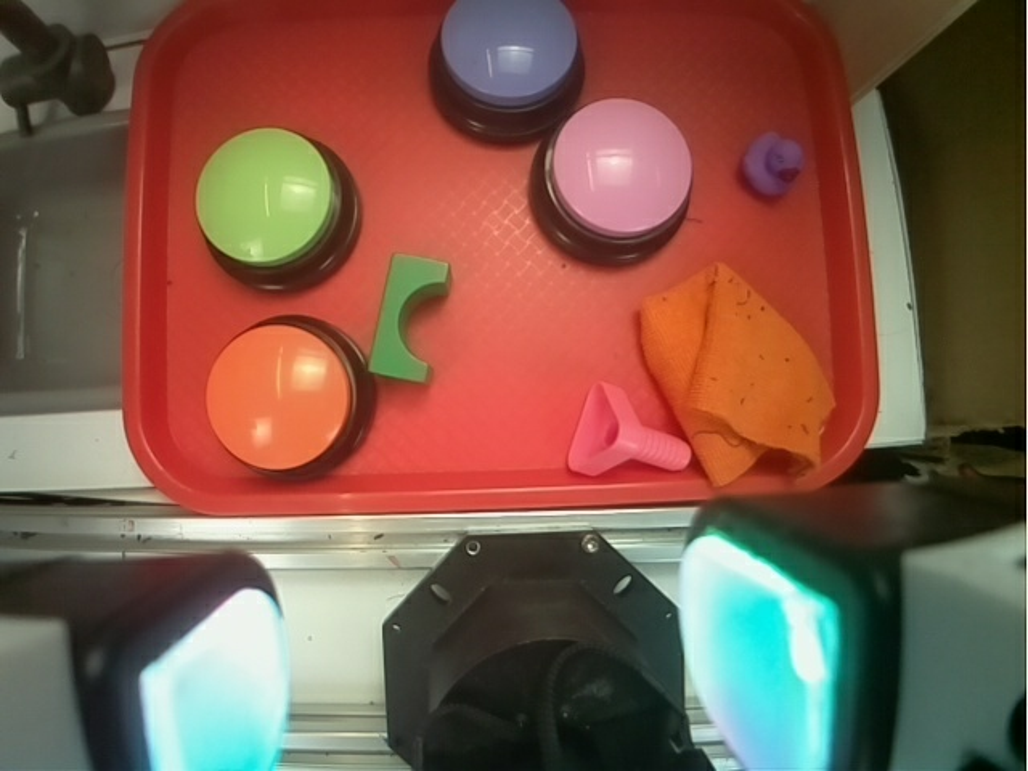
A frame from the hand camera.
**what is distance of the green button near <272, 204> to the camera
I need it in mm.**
It's 263 mm away.

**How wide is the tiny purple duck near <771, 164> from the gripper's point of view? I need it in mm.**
About 30 mm, judging by the image.

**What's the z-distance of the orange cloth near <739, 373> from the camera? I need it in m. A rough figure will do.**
The orange cloth near <739, 373> sits about 0.27 m away.

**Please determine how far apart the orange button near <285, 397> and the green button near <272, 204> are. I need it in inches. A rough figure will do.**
roughly 4 in

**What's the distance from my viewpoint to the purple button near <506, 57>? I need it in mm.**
270 mm from the camera.

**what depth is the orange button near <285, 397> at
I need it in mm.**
249 mm from the camera.

